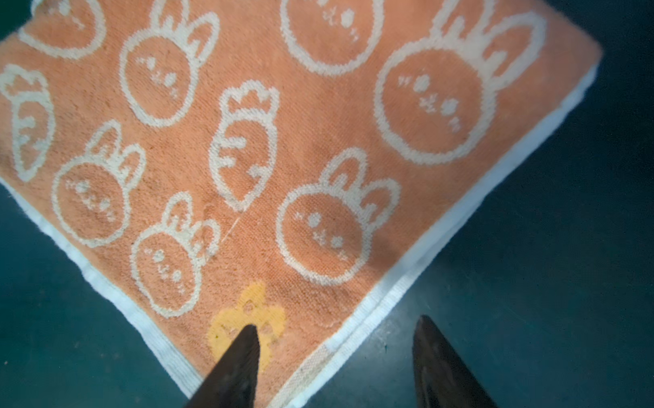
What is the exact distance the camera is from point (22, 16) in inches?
5.93

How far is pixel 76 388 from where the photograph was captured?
0.198m

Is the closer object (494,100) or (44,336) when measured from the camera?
(494,100)

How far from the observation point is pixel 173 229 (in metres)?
0.152

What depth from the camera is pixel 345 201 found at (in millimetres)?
131

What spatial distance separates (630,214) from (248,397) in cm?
16.2

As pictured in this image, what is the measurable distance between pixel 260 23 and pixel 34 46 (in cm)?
14.1

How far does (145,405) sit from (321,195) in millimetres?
183

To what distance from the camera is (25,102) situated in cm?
15.7

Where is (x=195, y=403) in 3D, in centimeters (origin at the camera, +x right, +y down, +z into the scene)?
(-3.1, 4.3, 6.5)

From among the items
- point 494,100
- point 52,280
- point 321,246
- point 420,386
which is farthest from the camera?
point 52,280

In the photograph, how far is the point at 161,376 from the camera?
180 millimetres

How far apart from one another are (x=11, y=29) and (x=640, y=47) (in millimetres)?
318

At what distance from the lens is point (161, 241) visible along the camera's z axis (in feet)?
0.509

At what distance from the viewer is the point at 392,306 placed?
0.137 m

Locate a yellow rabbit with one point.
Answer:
[245, 320]

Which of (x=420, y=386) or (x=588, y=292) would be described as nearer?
(x=420, y=386)

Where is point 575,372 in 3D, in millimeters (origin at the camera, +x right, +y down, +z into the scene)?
(114, 72, 131)
